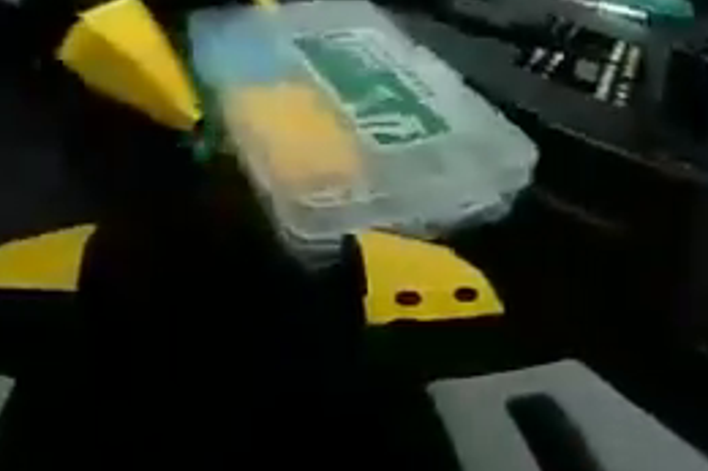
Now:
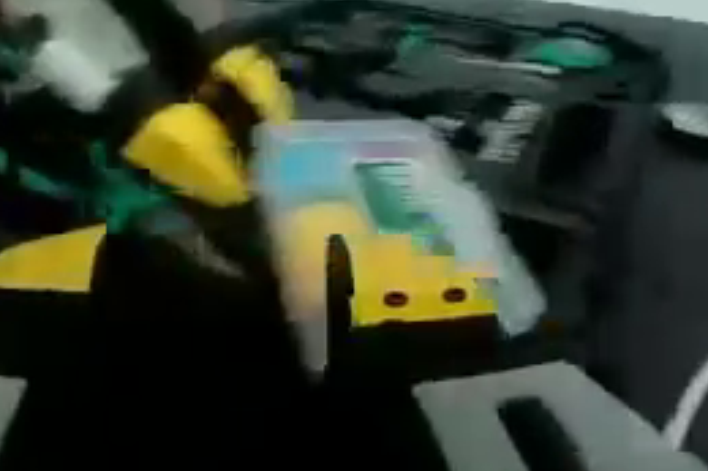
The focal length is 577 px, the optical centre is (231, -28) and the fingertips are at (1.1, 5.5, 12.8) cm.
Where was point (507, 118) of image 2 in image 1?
[610, 58]
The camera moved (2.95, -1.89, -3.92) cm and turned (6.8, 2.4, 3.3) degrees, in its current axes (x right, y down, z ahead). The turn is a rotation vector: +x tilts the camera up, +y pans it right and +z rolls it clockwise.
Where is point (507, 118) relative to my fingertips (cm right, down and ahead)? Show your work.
Match in image 1: (610, 58)
Lens distortion: too large to triangulate
Estimated depth ≈ 28.0 cm
Right of the camera ≈ 15.0 cm
Down from the camera ≈ 7.9 cm
From the fingertips = (right, down, depth) − fingertips = (15.0, 7.9, 28.0) − (1.1, 5.5, 12.8) = (13.9, 2.4, 15.2) cm
Between the fingers? no
